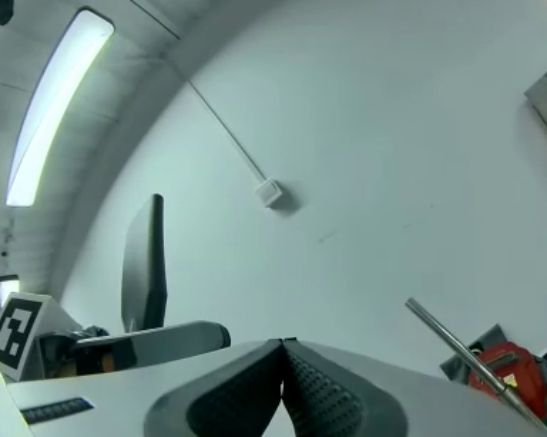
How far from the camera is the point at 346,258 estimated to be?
75.7 cm

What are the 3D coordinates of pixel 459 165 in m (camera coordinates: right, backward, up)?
(0.664, -0.610, 0.197)

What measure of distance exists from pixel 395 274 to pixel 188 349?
759mm

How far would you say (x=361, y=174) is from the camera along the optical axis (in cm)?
74.7

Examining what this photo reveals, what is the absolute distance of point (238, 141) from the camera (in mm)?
938

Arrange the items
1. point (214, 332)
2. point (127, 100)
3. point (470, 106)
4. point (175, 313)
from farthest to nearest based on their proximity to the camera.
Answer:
point (127, 100)
point (175, 313)
point (470, 106)
point (214, 332)

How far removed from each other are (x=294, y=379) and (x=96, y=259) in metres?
1.942

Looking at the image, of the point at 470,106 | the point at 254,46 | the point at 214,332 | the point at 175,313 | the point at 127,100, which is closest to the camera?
the point at 214,332

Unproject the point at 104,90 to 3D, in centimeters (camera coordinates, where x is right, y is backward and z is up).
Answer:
(-111.5, -110.3, 84.7)

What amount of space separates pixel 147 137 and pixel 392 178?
1342mm

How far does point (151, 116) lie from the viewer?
118.3 cm

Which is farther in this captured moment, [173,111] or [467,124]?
[173,111]

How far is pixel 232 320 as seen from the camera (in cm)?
93.1

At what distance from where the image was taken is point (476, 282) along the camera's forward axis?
22.49 inches

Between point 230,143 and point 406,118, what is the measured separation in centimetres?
74.6

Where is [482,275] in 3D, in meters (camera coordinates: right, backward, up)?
(0.749, -0.564, -0.201)

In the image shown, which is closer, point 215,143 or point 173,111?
point 215,143

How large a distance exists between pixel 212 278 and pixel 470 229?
42.60 inches

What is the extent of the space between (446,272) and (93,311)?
7.950 feet

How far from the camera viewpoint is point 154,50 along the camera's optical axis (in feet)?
3.638

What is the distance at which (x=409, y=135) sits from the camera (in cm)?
68.2

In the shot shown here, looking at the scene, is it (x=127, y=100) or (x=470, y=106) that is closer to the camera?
(x=470, y=106)

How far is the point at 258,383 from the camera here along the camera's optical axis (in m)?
0.082
